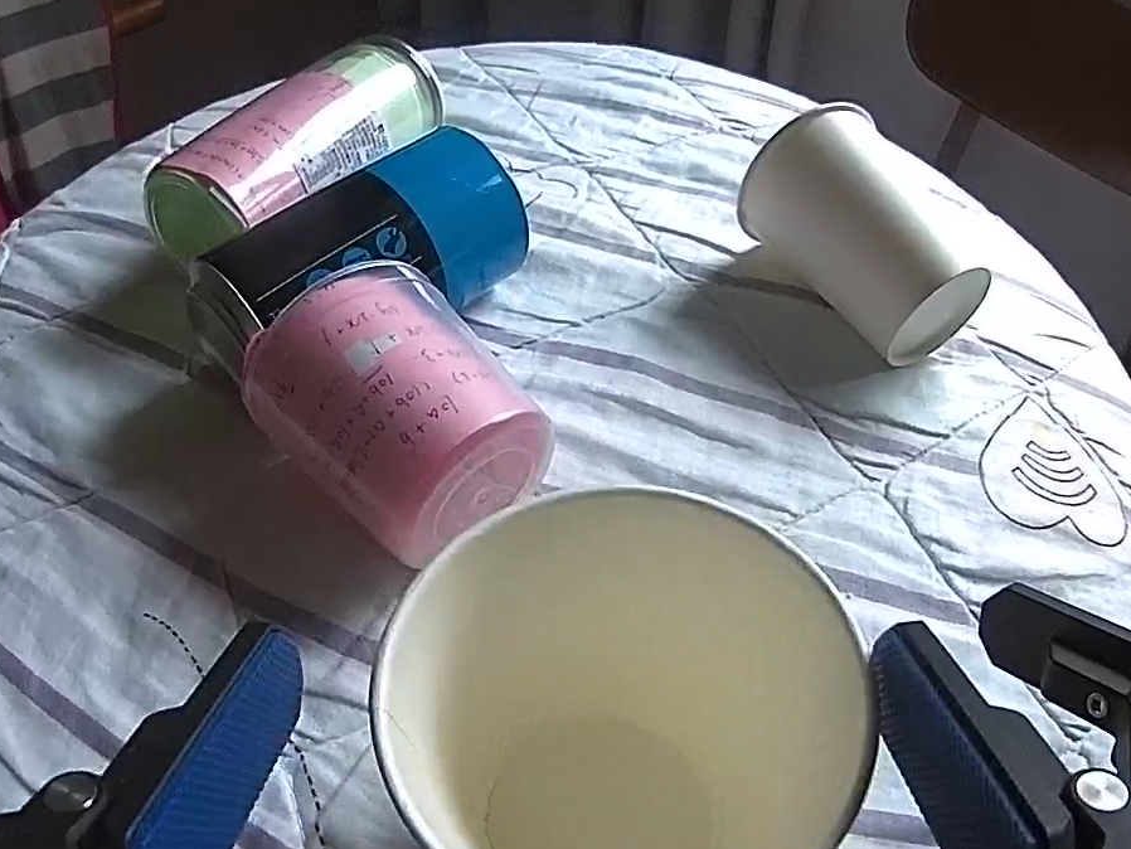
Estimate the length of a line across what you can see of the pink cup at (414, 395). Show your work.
Real size ~ 5.7 cm
Edges: (316, 480), (477, 341)
Size in pixels = sqrt((477 - 316)**2 + (480 - 341)**2) = 213 px
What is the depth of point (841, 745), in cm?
10.6
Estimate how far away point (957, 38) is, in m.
0.644
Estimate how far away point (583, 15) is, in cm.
96.4
